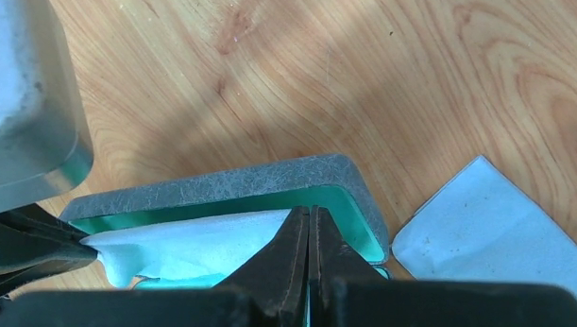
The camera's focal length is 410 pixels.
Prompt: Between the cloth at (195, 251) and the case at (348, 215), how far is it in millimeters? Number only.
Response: 74

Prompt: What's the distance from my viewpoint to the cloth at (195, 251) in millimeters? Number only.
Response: 187

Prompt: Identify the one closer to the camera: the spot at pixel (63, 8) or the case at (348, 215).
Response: case at (348, 215)

